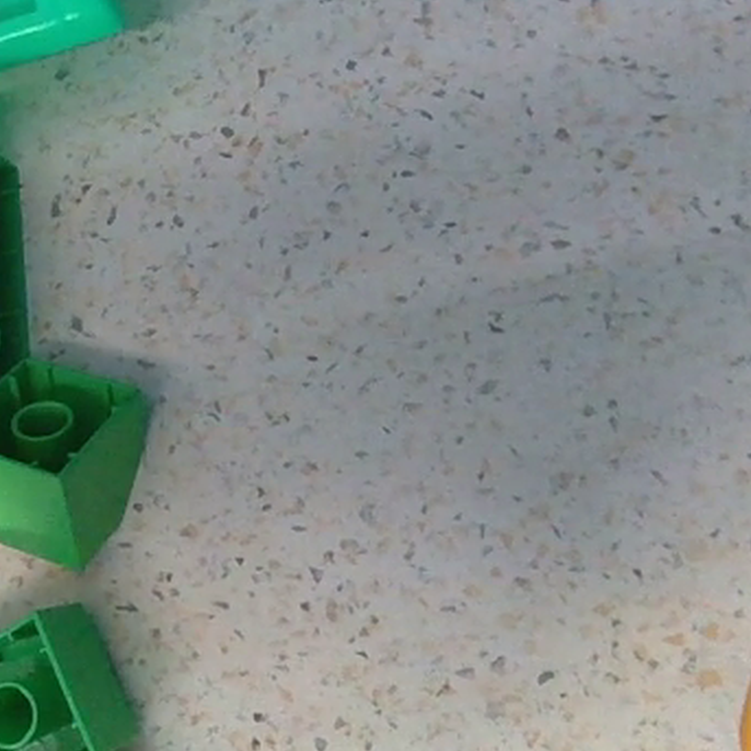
<question>To centre the green brick at <40, 460> in a zoomed-in view, which direction should the image itself be dragged, right or left?</question>
<answer>right</answer>
<question>In a list sorted by increasing x-coordinate, would an object exactly at the image centre come before or after the green brick at <40, 460>?</question>
<answer>after</answer>
